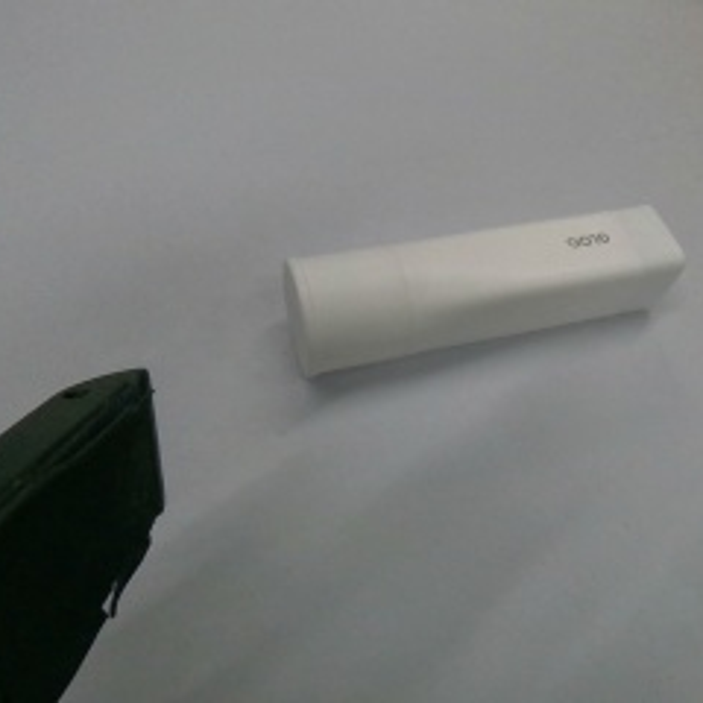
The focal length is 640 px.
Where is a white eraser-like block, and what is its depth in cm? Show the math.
Pixel: (393, 300)
Opposite edges: (475, 233), (496, 334)
Apparent span = sqrt((496 - 475)^2 + (334 - 233)^2) = 103 px
Actual span: about 2.3 cm
Distance = focal length * actual span / apparent span = 640 * 2.3 / 103 = 14.3 cm
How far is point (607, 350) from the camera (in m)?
0.15
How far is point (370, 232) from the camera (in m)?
0.17
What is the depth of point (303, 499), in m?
0.13
